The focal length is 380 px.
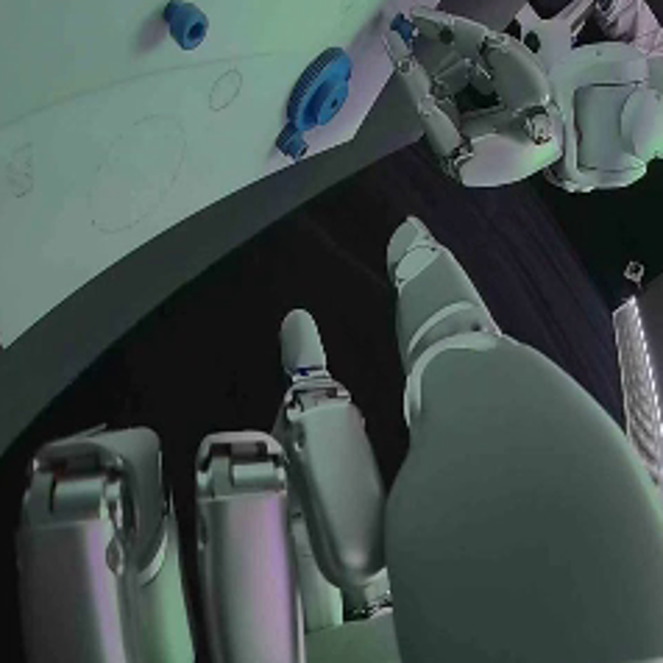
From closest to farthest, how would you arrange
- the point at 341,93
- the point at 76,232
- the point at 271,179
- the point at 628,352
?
1. the point at 76,232
2. the point at 341,93
3. the point at 271,179
4. the point at 628,352

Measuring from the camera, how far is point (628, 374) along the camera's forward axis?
2079 millimetres

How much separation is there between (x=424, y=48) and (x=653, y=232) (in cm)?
273.2

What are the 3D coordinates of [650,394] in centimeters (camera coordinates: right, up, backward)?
(202.2, -26.4, -181.4)

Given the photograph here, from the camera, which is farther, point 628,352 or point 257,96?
point 628,352

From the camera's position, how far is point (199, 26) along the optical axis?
0.420 ft

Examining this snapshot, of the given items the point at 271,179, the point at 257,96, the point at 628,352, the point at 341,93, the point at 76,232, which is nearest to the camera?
the point at 76,232

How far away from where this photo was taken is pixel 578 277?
214.7 cm

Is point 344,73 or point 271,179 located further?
point 271,179

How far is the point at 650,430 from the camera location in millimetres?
1701

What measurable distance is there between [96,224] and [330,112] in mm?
189

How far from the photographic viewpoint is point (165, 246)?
0.289 meters

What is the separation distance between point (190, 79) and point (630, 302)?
10.541 ft

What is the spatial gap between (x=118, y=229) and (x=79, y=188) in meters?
0.051

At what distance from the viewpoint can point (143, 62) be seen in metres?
0.144

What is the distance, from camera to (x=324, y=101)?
0.912ft

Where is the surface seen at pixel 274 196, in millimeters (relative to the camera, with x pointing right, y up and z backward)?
(-65, 120, -415)

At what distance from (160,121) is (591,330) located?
2514mm

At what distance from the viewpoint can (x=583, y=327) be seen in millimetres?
1926

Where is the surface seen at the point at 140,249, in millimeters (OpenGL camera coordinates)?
(-139, 50, -259)

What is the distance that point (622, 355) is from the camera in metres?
2.205

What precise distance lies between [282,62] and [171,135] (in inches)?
3.28

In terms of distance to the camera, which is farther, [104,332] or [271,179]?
[271,179]
